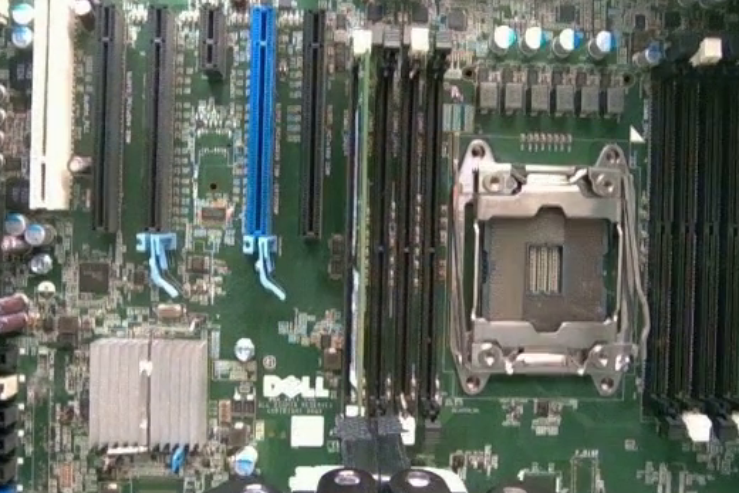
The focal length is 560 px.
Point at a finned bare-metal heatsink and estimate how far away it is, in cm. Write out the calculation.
Location: (149, 382)
Endpoints: (90, 393), (206, 393)
Apparent span = 206 - 90 = 116 px
Actual span ≈ 4.5 cm
Distance from the camera = focal length · actual span / apparent span = 560 · 4.5 / 116 = 21.7 cm
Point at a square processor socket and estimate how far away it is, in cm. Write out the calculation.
Location: (547, 293)
Endpoints: (548, 373), (550, 166)
Apparent span = √((550 - 548)² + (373 - 166)²) = 207 px
Actual span ≈ 8.4 cm
Distance from the camera = focal length · actual span / apparent span = 560 · 8.4 / 207 = 22.7 cm
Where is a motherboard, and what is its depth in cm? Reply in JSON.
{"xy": [405, 162], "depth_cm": 22.7}
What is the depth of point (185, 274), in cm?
22.7
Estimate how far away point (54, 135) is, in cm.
21.6
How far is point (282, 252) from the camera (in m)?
0.229
